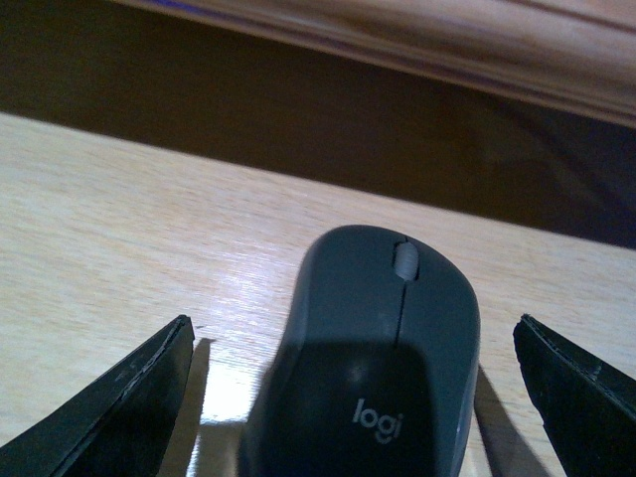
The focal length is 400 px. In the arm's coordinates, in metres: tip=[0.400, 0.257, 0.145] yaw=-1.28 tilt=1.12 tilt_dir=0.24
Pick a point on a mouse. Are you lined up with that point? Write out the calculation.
Mouse: at (378, 348)
Going straight down, the gripper lands at: (349, 332)
Offset right in the image ~ 0.006 m
Offset up in the image ~ -0.005 m
Image right, in the arm's axes = (cos(yaw), sin(yaw)) = (cos(-1.28), sin(-1.28)) = (0.287, -0.958)
Image up, in the arm's axes = (-sin(yaw), cos(yaw)) = (0.958, 0.287)
Move = offset right * image right + offset up * image up = 0.006 * (0.287, -0.958) + (-0.005) * (0.958, 0.287) = (-0.003, -0.007) m
New position = tip + move = (0.400, 0.257) + (-0.003, -0.007) = (0.397, 0.250) m
Length of the move = sqrt((-0.003)**2 + (-0.007)**2) = 0.008 m
Lined up (within 0.02 m)? 0.008 < 0.02, so yes
